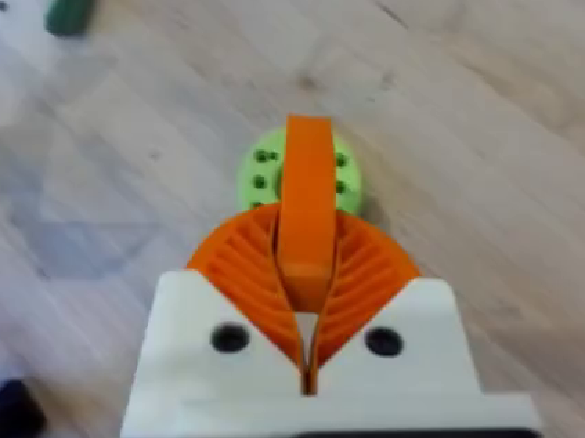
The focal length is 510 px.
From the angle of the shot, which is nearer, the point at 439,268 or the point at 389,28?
the point at 439,268

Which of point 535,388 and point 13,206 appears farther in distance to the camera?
point 13,206

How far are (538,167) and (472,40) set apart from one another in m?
0.11

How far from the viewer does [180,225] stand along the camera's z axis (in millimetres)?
394

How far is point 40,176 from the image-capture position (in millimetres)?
422

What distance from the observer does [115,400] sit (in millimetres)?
376

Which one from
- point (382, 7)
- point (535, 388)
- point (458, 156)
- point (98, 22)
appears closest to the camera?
point (535, 388)

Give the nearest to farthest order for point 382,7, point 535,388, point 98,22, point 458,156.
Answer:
point 535,388 → point 458,156 → point 382,7 → point 98,22

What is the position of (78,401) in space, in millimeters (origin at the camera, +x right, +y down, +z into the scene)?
(-160, 137, 381)

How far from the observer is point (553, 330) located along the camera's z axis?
1.094ft

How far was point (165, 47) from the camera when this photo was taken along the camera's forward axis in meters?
0.43

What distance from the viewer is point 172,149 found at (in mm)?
407

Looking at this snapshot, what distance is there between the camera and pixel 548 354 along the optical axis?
1.086ft

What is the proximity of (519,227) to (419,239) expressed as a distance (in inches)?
2.69

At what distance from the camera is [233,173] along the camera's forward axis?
395 millimetres

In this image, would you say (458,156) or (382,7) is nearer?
(458,156)

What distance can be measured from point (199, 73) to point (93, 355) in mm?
238

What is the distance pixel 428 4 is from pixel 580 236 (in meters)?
0.21

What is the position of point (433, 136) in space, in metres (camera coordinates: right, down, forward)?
(0.105, -0.062, 0.376)

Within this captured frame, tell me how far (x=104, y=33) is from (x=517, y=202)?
36.6cm

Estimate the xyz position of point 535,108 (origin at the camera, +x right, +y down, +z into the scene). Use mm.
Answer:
(178, -81, 368)

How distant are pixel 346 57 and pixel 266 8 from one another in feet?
0.27

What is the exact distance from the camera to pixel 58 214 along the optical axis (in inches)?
16.24
